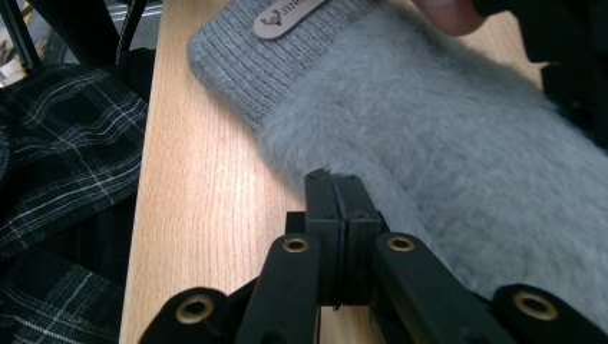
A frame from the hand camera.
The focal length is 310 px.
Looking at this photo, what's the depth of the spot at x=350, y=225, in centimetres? Approx. 7.6 cm
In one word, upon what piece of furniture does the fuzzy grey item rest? Table
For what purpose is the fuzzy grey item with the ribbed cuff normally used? It is normally worn to keep part of the body warm.
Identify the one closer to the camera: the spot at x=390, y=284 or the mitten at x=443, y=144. The spot at x=390, y=284
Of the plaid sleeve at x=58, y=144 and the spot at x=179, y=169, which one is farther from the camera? The plaid sleeve at x=58, y=144
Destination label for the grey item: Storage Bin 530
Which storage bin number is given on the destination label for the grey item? Storage Bin 530
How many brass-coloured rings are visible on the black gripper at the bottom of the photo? There are four brass-coloured rings visible on the gripper.
